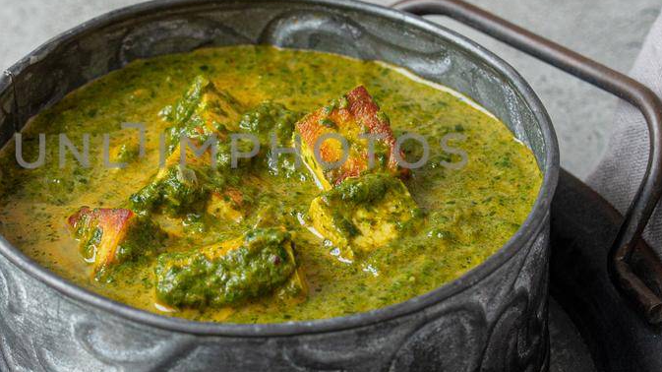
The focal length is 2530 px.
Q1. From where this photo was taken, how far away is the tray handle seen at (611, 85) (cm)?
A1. Approximately 58.4cm

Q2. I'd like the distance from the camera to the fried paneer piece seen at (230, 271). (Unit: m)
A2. Approximately 0.541m

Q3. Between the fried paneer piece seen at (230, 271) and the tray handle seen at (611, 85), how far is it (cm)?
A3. Approximately 10.6cm

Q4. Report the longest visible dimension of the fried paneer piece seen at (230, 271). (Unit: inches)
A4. Approximately 1.2in

